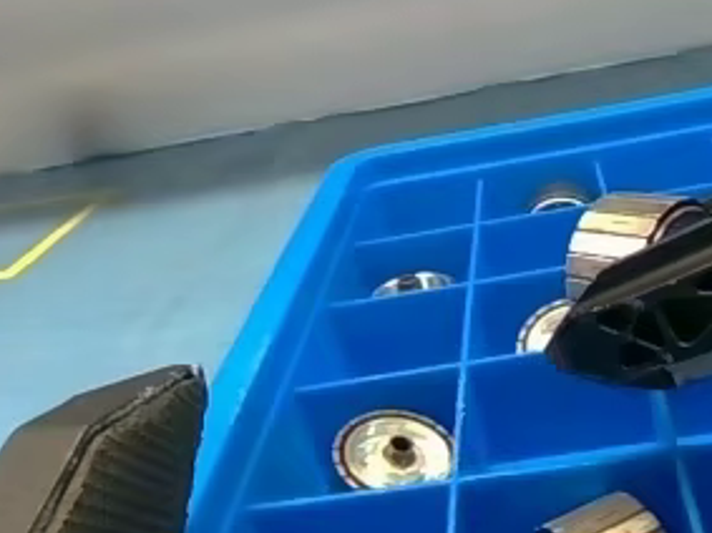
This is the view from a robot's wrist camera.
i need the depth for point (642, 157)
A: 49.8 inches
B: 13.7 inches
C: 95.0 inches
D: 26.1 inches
B
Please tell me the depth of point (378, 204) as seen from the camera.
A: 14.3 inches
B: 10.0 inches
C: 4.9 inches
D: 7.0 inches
A
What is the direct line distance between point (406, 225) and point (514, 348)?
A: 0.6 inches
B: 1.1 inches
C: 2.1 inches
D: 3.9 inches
D
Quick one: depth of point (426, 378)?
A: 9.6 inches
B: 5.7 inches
A
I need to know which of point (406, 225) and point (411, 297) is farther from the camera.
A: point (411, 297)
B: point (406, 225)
B
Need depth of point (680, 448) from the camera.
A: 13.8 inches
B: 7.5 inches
B
